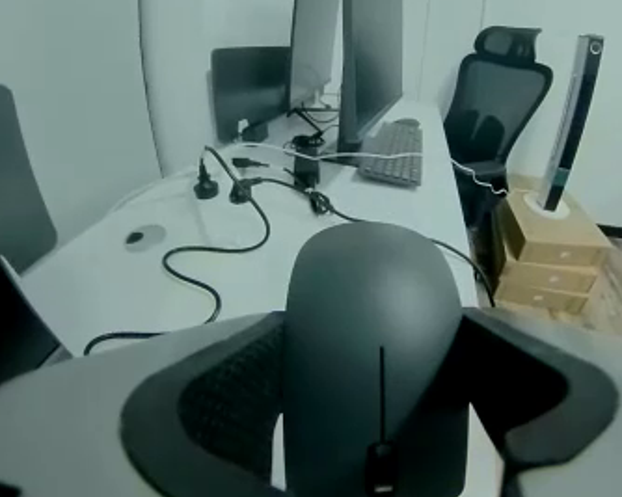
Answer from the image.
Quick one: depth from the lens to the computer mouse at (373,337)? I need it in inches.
~4.0 in

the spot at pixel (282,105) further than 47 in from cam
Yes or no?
No

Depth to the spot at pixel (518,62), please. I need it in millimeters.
~784 mm

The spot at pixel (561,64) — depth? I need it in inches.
~36.3 in

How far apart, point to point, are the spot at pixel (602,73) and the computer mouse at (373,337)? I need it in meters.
~2.012 m

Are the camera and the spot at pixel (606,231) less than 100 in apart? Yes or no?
Yes

